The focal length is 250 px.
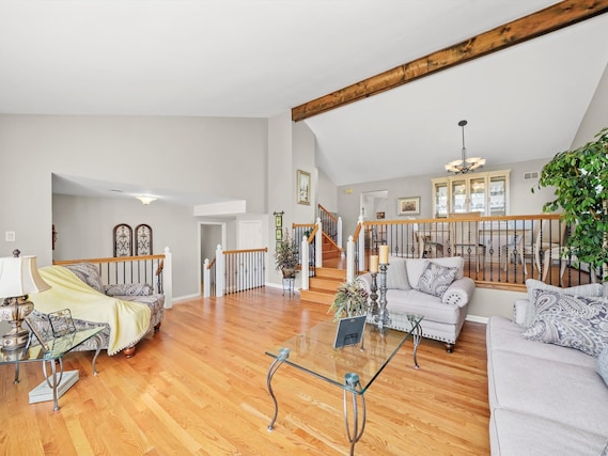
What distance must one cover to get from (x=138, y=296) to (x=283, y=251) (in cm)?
250

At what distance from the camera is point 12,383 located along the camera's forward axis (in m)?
2.29

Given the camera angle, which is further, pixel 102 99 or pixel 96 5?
pixel 102 99

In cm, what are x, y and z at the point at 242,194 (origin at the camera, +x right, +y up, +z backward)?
(-129, 70, -547)

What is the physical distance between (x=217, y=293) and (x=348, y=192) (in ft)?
16.5

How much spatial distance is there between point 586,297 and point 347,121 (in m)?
4.82

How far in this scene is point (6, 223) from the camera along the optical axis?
3190 mm

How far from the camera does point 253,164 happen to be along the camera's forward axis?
5.67m

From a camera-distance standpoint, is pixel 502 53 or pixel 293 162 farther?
pixel 293 162

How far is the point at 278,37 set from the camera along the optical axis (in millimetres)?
2791

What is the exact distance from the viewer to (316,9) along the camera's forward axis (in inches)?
96.7

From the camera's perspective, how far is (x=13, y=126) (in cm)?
323

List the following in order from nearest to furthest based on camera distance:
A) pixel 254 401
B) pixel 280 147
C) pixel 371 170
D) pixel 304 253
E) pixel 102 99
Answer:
1. pixel 254 401
2. pixel 102 99
3. pixel 304 253
4. pixel 280 147
5. pixel 371 170

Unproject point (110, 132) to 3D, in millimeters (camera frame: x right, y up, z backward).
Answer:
(-2725, 1351, -3793)

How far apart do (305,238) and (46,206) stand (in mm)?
3532

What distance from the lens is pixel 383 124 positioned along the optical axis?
5.32m

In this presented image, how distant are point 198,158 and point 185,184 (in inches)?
21.2

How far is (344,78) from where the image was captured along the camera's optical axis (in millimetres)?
4209

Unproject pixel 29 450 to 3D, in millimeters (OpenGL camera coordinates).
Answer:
(-1591, -1295, -1588)

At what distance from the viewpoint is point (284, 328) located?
332cm

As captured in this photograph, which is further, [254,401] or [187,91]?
[187,91]

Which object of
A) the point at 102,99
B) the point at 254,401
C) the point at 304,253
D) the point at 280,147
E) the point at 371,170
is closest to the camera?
the point at 254,401

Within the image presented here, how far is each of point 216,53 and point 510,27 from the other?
12.3 ft
